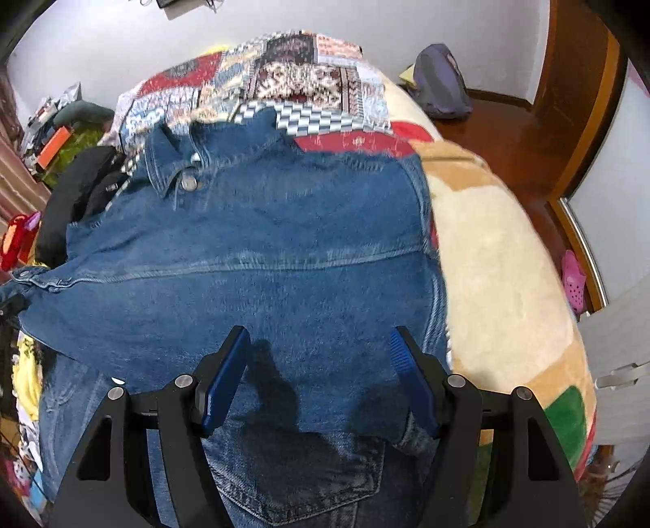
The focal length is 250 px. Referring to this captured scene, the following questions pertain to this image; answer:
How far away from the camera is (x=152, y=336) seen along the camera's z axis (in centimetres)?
14.8

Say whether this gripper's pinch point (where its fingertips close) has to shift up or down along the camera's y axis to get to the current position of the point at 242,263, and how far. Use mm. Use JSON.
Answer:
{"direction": "up", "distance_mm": 41}

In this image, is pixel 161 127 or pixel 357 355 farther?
pixel 161 127

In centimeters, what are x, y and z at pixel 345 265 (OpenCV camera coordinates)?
(2.1, -0.3, 18.2)

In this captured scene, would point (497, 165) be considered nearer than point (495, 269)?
No

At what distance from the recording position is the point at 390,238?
18.8cm

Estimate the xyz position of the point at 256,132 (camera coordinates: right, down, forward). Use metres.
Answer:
(-0.070, -0.159, 0.256)

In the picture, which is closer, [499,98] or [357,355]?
[357,355]

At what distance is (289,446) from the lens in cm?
11.1

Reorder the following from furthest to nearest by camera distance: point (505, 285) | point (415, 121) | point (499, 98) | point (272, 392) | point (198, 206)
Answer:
1. point (499, 98)
2. point (415, 121)
3. point (198, 206)
4. point (505, 285)
5. point (272, 392)

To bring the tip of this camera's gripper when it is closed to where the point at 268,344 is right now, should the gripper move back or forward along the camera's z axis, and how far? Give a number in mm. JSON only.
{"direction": "forward", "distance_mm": 22}

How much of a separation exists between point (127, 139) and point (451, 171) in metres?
0.70

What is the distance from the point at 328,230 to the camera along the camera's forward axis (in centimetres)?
20.1

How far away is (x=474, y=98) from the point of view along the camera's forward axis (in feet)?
3.88

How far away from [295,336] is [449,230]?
0.15 meters

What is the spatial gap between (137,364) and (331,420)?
135 mm

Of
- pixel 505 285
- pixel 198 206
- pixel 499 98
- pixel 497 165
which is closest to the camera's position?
pixel 505 285

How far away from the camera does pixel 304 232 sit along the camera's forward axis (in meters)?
0.20

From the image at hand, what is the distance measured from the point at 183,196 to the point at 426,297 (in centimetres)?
25.3

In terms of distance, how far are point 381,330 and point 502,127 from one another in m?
1.63

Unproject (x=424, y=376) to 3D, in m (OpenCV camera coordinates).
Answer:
(0.038, 0.038, 0.077)

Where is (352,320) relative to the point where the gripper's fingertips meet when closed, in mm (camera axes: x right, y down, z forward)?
(22, -3, 28)

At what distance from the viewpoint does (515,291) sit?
157mm

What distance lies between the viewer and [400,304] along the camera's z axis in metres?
0.16

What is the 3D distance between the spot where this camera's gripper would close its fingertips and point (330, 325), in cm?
2.8

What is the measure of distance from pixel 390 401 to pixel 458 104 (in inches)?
56.13

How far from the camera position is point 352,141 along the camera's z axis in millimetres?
273
